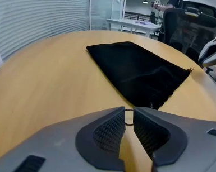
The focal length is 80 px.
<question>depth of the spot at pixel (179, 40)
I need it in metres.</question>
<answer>0.454 metres from the camera.</answer>
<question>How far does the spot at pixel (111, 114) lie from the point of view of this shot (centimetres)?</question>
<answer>I'd estimate 9.7 centimetres.</answer>
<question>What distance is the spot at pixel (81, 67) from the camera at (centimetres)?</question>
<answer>Somewhere near 26.2 centimetres.</answer>
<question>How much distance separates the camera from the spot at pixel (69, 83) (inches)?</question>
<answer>Depth: 8.6 inches.</answer>
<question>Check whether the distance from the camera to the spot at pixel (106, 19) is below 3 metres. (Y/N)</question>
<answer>Y</answer>
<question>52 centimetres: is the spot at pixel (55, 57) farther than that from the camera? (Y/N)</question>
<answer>N</answer>
